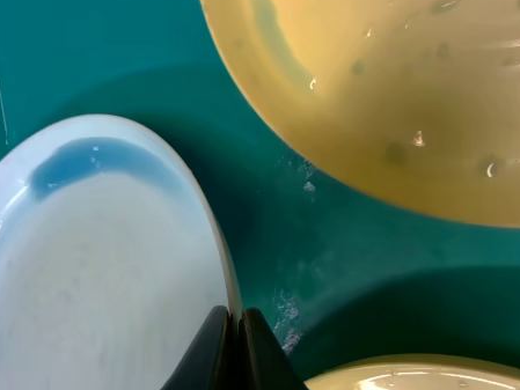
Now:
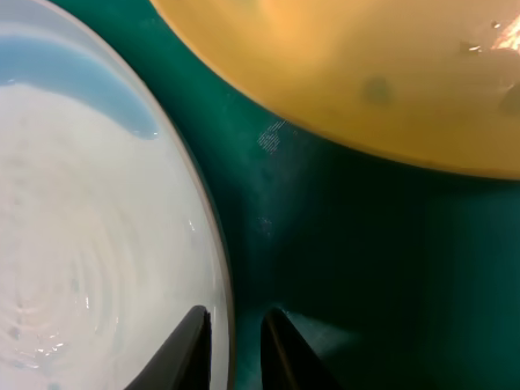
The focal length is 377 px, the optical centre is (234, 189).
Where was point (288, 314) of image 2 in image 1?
on the gripper
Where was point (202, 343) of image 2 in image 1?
on the gripper
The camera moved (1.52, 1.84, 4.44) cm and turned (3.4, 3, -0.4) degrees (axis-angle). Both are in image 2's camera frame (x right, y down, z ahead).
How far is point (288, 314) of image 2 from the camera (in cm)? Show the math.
Match in image 1: it moves with the camera, so can't triangulate
Depth by eye ≈ 10.5 cm
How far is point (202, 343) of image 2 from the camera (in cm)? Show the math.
Match in image 1: it moves with the camera, so can't triangulate
Depth by eye ≈ 8.2 cm
